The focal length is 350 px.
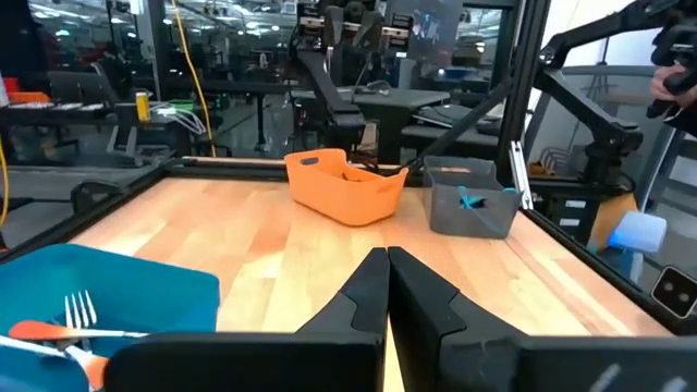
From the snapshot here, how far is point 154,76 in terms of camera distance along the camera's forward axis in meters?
3.143

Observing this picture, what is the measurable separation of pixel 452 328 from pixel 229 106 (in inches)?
150.07

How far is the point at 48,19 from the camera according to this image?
3.020 metres

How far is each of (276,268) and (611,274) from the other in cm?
43.3

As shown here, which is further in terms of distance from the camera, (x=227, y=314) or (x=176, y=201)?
(x=176, y=201)

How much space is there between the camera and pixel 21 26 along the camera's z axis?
3.002 meters

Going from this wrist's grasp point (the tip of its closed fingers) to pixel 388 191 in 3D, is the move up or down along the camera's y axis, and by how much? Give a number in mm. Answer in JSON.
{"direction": "up", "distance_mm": 33}

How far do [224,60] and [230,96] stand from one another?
0.336m

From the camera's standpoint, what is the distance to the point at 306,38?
576 mm

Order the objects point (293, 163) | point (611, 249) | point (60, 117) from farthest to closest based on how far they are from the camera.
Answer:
point (60, 117) > point (611, 249) > point (293, 163)

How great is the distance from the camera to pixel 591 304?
0.401 meters

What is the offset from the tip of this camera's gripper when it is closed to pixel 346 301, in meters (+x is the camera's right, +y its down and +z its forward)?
(-0.011, 0.001, -0.041)

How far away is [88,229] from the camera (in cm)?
50.2

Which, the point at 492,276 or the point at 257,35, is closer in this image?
the point at 492,276

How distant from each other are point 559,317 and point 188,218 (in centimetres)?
52.4

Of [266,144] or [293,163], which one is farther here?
[266,144]

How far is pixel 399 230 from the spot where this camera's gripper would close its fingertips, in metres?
0.455

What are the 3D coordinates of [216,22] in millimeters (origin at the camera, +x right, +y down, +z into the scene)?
(-1267, -1656, 3265)

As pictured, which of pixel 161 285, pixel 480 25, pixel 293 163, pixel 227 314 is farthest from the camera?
pixel 480 25

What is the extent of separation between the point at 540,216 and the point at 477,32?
326.3cm

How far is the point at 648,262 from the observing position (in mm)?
954

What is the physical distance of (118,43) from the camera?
3.126 meters

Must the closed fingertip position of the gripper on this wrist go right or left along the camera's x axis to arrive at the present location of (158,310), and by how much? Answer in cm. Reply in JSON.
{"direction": "left", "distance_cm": 18.8}

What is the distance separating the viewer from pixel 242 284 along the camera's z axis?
1.312 feet

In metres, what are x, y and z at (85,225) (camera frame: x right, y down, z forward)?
(-0.383, 0.038, 0.501)

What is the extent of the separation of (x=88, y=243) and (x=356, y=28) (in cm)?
49.5

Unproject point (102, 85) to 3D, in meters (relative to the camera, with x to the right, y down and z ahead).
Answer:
(-1.409, -0.646, 1.973)
